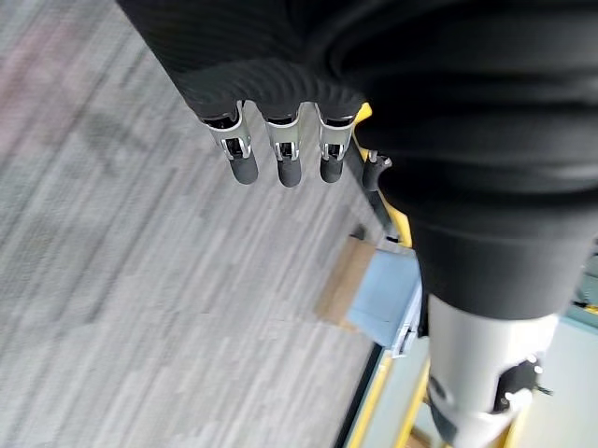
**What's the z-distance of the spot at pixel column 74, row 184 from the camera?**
Approximately 453 millimetres.

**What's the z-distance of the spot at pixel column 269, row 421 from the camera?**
Approximately 1146 millimetres.

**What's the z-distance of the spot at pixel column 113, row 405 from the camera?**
Approximately 624 millimetres.

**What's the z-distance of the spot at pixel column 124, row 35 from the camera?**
Approximately 437 millimetres.

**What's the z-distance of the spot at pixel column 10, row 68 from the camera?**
Approximately 362 millimetres.

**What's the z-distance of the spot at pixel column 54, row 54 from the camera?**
Approximately 388 millimetres.

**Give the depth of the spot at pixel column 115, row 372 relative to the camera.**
Approximately 604 millimetres.

